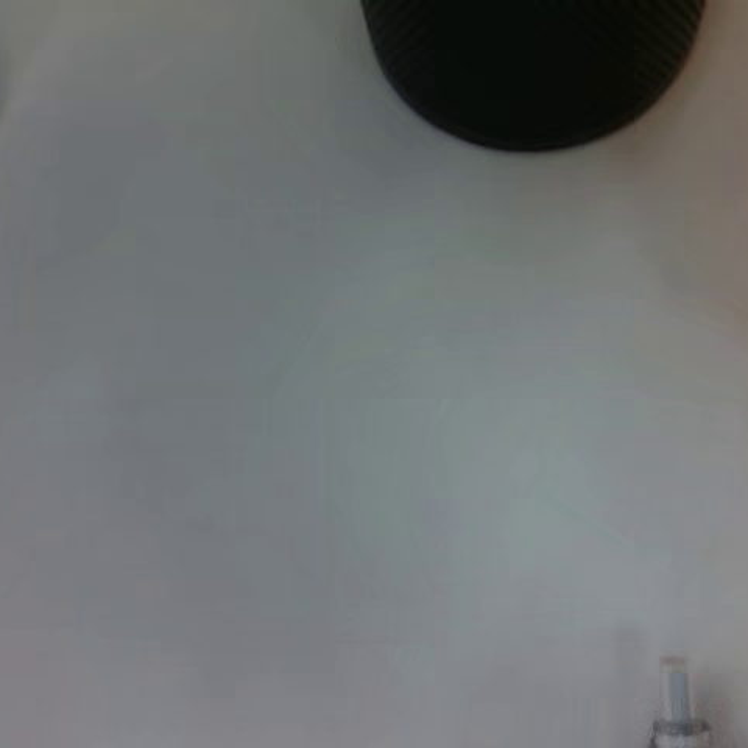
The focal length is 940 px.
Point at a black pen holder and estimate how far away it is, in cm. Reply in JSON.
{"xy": [529, 64], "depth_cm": 19.6}
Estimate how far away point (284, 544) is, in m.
0.21
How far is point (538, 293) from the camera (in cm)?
21.4
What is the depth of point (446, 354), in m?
0.21
